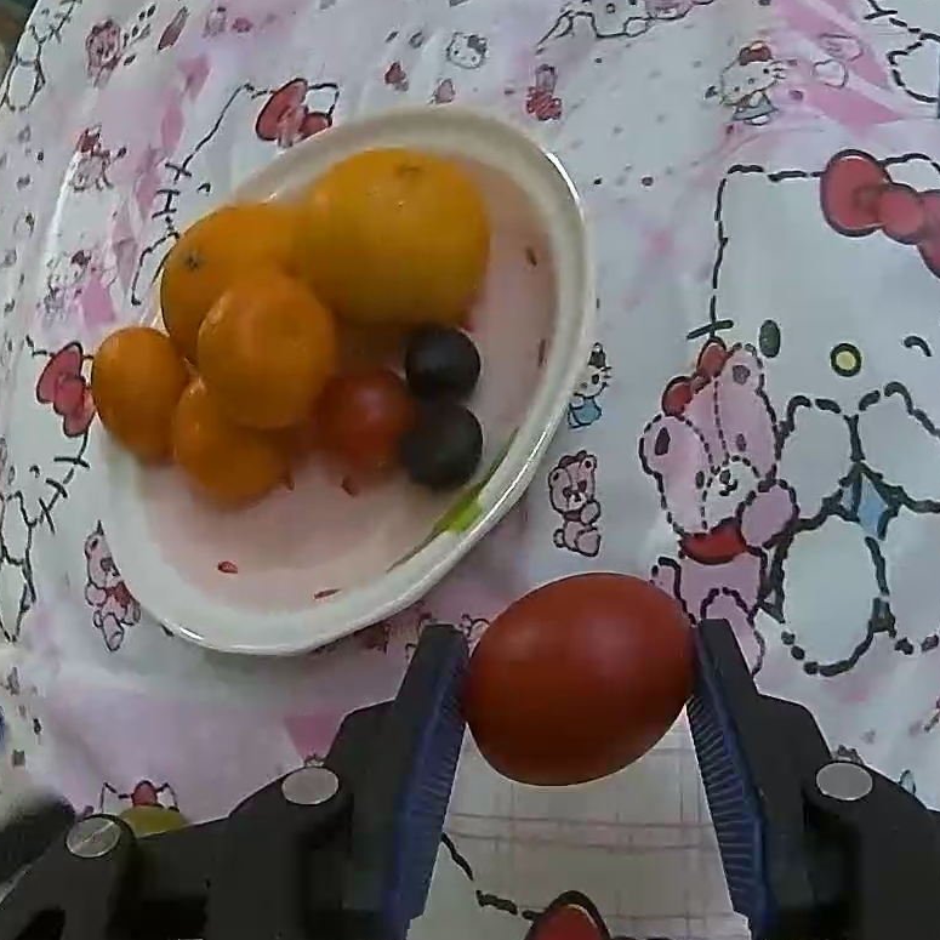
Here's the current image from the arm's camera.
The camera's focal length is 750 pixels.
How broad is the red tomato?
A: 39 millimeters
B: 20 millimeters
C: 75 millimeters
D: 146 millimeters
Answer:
A: 39 millimeters
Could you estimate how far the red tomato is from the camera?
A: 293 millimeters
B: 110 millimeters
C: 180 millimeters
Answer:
B: 110 millimeters
